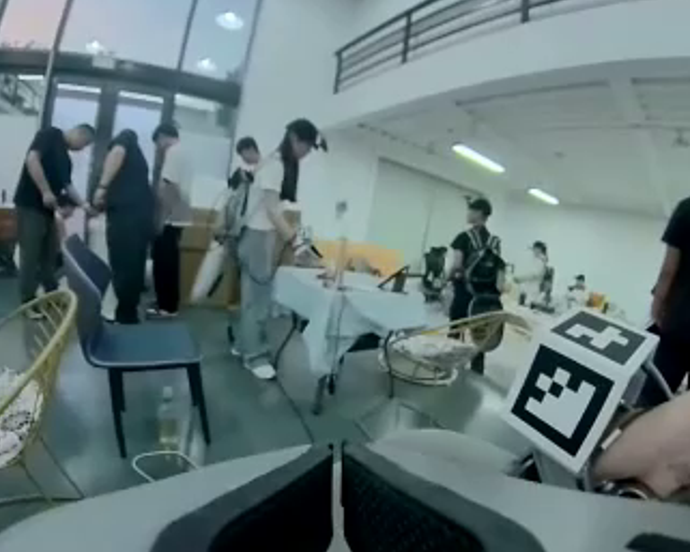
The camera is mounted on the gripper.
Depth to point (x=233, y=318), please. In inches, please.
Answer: 105.8
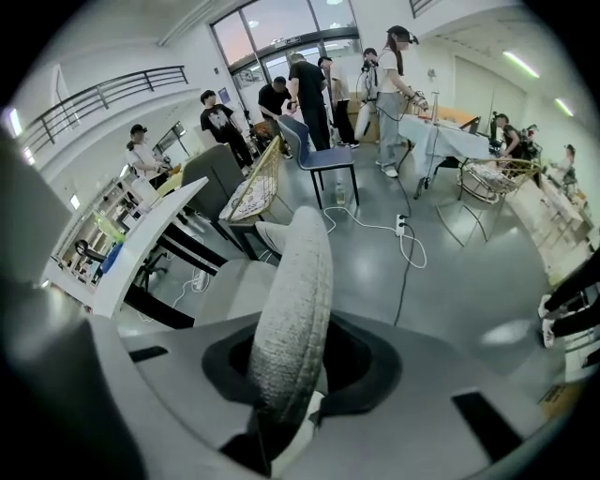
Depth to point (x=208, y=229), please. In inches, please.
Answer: 64.5
